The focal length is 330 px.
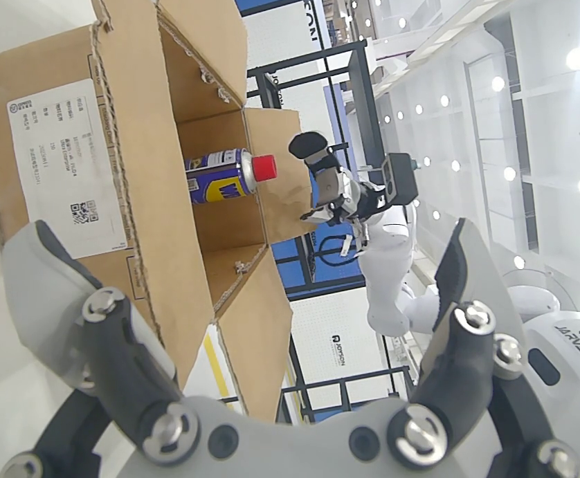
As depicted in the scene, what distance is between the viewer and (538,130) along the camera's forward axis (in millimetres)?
4304

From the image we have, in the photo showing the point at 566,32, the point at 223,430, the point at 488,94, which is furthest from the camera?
the point at 488,94

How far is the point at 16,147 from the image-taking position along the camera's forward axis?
244mm

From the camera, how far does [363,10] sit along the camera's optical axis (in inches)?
230.04

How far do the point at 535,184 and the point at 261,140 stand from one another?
5413mm

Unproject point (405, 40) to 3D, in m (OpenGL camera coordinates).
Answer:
(1.967, 3.375, -5.267)

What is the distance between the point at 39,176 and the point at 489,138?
6.068 metres

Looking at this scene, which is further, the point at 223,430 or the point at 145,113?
the point at 145,113

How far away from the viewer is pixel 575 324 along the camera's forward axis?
46.2 cm

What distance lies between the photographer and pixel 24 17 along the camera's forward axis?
294 mm

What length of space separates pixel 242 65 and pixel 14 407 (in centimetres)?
45.4

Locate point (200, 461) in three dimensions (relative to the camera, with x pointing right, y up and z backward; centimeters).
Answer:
(-1.6, -3.9, -6.1)

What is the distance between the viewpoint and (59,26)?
1.120 feet

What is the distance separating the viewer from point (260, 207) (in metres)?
0.548

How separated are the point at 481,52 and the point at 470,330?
614.1cm

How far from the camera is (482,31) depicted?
454.2cm

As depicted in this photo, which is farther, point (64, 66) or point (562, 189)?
point (562, 189)

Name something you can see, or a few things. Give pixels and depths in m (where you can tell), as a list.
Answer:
- blue can (225, 176)
- white label (64, 156): 0.241 m
